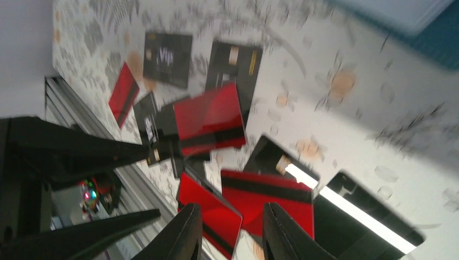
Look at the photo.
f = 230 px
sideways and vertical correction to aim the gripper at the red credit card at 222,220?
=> 0.5 inches left, then 3.9 inches down
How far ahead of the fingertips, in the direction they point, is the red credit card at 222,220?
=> 3.6 inches
